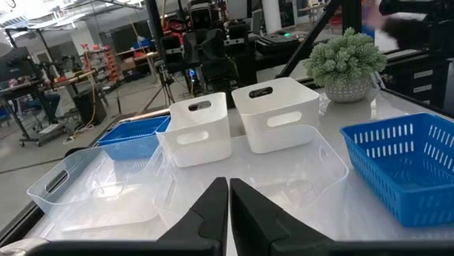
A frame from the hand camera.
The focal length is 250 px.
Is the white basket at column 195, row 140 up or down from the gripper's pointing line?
Shift down.
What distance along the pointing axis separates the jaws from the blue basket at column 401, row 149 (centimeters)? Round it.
Approximately 23 cm.
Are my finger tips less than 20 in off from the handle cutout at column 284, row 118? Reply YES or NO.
YES
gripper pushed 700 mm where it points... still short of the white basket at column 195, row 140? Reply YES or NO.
NO
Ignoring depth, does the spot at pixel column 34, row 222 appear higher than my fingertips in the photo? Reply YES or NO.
NO.
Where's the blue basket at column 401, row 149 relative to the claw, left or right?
From what I can see, right.
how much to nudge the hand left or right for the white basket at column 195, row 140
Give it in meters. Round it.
Roughly 0.03 m to the left.
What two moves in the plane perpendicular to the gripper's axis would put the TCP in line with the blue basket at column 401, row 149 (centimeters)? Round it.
The gripper should go 26 cm to the right and 7 cm down.
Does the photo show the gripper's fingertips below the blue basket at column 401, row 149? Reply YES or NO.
YES.
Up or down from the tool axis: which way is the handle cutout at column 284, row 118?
You'd move down.
